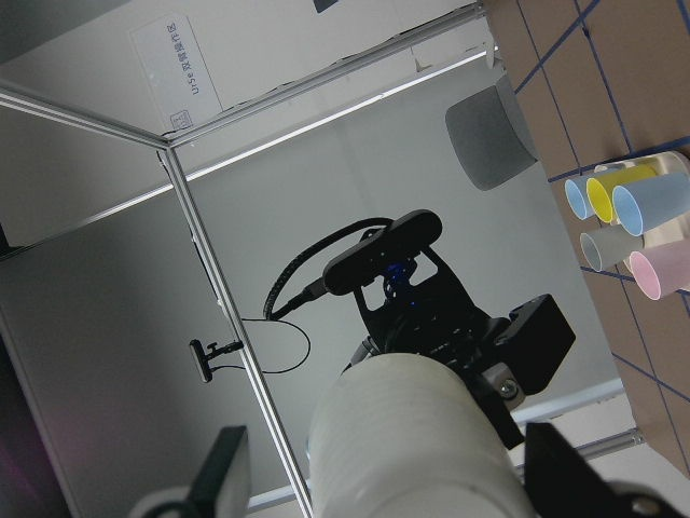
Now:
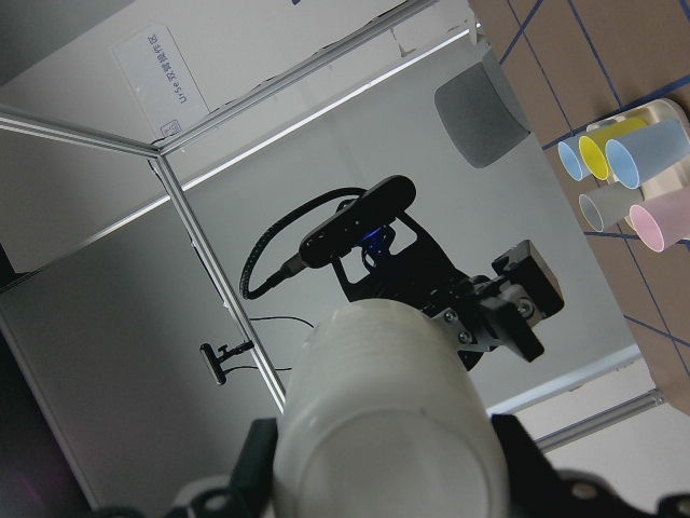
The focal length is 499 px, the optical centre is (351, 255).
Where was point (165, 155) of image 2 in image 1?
[174, 148]
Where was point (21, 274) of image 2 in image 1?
[14, 248]
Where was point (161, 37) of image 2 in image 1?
[180, 26]
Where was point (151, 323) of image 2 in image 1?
[141, 310]
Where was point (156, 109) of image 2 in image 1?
[168, 98]
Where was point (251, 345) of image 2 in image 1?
[241, 346]
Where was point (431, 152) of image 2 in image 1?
[437, 169]
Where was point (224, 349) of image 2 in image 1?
[214, 346]
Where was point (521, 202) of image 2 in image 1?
[520, 227]
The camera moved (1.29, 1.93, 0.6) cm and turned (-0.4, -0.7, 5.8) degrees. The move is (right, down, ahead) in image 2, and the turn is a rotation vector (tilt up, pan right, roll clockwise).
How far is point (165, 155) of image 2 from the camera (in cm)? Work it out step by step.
In image 1: (174, 148)
Lens distortion: small
Corrected for the turn = (174, 148) rotated by (0.4, 0.7, -5.8) degrees = (171, 163)
Disparity in y = 163 - 155 = 8 px, too small to triangulate
Estimated depth ≈ 136.2 cm
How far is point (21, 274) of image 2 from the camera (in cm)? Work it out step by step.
In image 1: (14, 248)
Lens distortion: small
Corrected for the turn = (14, 248) rotated by (0.4, 0.7, -5.8) degrees = (24, 278)
Disparity in y = 278 - 274 = 4 px, too small to triangulate
Estimated depth ≈ 264.5 cm
